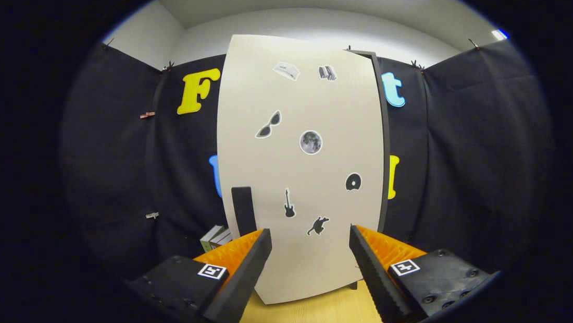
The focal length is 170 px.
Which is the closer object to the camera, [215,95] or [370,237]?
[370,237]

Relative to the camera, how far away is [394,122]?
2.774ft

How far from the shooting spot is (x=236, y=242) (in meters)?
0.121

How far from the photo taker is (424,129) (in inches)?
31.67

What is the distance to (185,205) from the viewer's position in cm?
86.4

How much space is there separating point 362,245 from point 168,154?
1007 millimetres

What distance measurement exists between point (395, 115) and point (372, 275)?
1.050 metres

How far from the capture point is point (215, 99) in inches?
30.99

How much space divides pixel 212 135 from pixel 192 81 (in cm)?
40.3

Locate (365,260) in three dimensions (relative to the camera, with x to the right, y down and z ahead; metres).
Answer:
(0.053, 0.081, 0.092)

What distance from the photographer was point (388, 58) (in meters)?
0.804

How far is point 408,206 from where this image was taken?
0.873m

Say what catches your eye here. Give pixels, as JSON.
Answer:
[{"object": "door", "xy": [299, 161]}]

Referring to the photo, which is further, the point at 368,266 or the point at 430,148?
the point at 430,148

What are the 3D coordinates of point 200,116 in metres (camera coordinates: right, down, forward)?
(-0.467, -0.266, 0.803)

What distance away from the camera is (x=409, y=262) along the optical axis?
5.9 centimetres

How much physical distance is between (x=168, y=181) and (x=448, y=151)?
1.654 m
